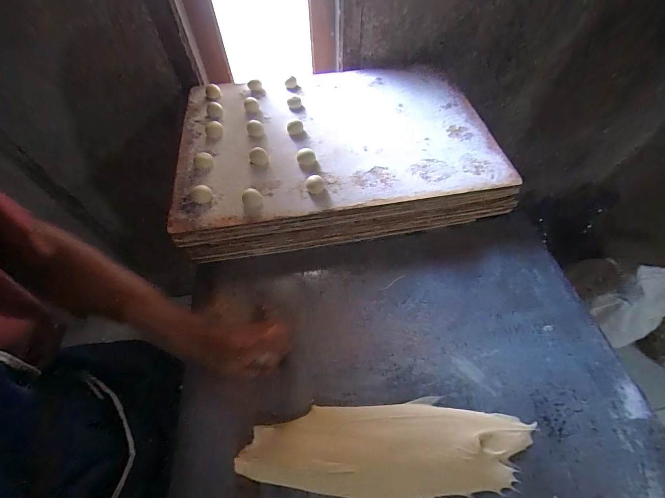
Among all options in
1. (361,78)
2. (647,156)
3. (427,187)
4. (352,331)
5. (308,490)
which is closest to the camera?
(308,490)

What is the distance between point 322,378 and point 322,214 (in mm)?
251

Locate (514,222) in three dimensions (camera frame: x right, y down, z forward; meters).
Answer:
(0.363, -0.053, 0.605)

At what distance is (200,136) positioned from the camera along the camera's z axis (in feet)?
2.005

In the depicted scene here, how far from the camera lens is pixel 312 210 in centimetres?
49.4

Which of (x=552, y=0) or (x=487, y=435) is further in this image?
(x=552, y=0)

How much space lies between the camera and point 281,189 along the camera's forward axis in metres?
0.530

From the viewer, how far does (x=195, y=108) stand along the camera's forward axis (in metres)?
0.670

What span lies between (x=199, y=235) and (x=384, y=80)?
560 mm

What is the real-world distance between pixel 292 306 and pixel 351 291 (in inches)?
3.92

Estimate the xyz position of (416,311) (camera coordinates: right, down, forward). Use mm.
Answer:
(134, 99, 483)

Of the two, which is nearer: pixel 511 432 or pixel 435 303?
pixel 511 432

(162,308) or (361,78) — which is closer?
(162,308)

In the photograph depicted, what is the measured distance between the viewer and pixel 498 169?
21.54 inches

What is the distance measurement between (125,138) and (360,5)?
0.728 metres

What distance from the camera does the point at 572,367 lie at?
17.34 inches

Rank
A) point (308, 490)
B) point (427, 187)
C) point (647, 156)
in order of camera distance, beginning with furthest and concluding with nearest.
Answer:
point (647, 156), point (427, 187), point (308, 490)

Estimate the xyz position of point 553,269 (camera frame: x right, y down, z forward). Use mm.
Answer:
(380, 35, 524)

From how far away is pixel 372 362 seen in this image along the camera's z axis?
17.38 inches

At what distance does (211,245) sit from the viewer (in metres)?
0.515

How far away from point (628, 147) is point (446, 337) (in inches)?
53.97

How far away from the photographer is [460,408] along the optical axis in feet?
1.341

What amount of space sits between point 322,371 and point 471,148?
1.592 ft
